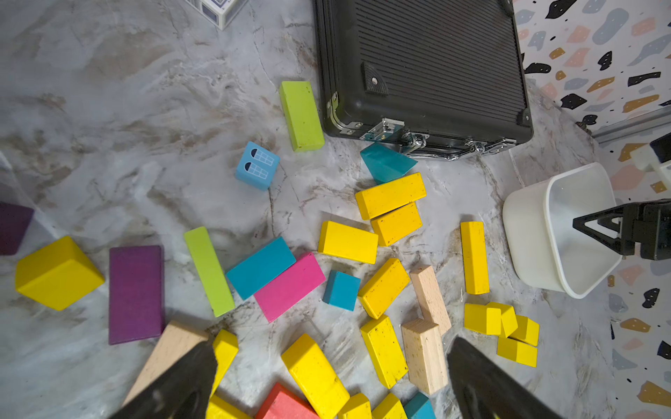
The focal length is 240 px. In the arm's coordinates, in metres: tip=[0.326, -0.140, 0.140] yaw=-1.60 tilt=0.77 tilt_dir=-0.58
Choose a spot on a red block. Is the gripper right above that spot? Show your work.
Red block: at (283, 405)
Spot straight below the gripper: (270, 304)
Error right in the image ≈ 0.014 m
Error up in the image ≈ -0.076 m
Image right, in the arm's axes = (cos(yaw), sin(yaw)) = (cos(-1.60), sin(-1.60)) = (-0.029, -1.000)
Image up, in the arm's axes = (-sin(yaw), cos(yaw)) = (1.000, -0.029)
Move = error right * image right + error up * image up = 0.014 * (-0.029, -1.000) + (-0.076) * (1.000, -0.029) = (-0.076, -0.012) m
Goal = tip + move = (0.326, -0.140) + (-0.076, -0.012) = (0.250, -0.152) m
Distance to move = sqrt((-0.076)^2 + (-0.012)^2) = 0.077 m
Lined up (within 0.02 m)? 0.077 >= 0.02, so no
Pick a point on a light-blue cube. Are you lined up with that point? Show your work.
Light-blue cube: at (257, 166)
Spot straight below the gripper: (270, 304)
Error right in the image ≈ -0.017 m
Error up in the image ≈ 0.107 m
Image right, in the arm's axes = (cos(yaw), sin(yaw)) = (cos(-1.60), sin(-1.60)) = (-0.029, -1.000)
Image up, in the arm's axes = (-sin(yaw), cos(yaw)) = (1.000, -0.029)
Move = error right * image right + error up * image up = -0.017 * (-0.029, -1.000) + 0.107 * (1.000, -0.029) = (0.107, 0.014) m
Goal = tip + move = (0.326, -0.140) + (0.107, 0.014) = (0.433, -0.126) m
Distance to move = sqrt(0.107^2 + 0.014^2) = 0.108 m
Lined up (within 0.02 m)? 0.108 >= 0.02, so no
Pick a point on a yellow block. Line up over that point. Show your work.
Yellow block: at (311, 370)
Spot straight below the gripper: (270, 304)
Error right in the image ≈ 0.032 m
Error up in the image ≈ -0.049 m
Image right, in the arm's axes = (cos(yaw), sin(yaw)) = (cos(-1.60), sin(-1.60)) = (-0.029, -1.000)
Image up, in the arm's axes = (-sin(yaw), cos(yaw)) = (1.000, -0.029)
Move = error right * image right + error up * image up = 0.032 * (-0.029, -1.000) + (-0.049) * (1.000, -0.029) = (-0.050, -0.031) m
Goal = tip + move = (0.326, -0.140) + (-0.050, -0.031) = (0.276, -0.171) m
Distance to move = sqrt((-0.050)^2 + (-0.031)^2) = 0.059 m
Lined up to begin with (within 0.02 m)? 0.059 >= 0.02, so no
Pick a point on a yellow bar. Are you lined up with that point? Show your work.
Yellow bar: at (395, 194)
Spot straight below the gripper: (270, 304)
Error right in the image ≈ 0.133 m
Error up in the image ≈ 0.102 m
Image right, in the arm's axes = (cos(yaw), sin(yaw)) = (cos(-1.60), sin(-1.60)) = (-0.029, -1.000)
Image up, in the arm's axes = (-sin(yaw), cos(yaw)) = (1.000, -0.029)
Move = error right * image right + error up * image up = 0.133 * (-0.029, -1.000) + 0.102 * (1.000, -0.029) = (0.098, -0.136) m
Goal = tip + move = (0.326, -0.140) + (0.098, -0.136) = (0.424, -0.276) m
Distance to move = sqrt(0.098^2 + (-0.136)^2) = 0.168 m
Lined up (within 0.02 m)? 0.168 >= 0.02, so no
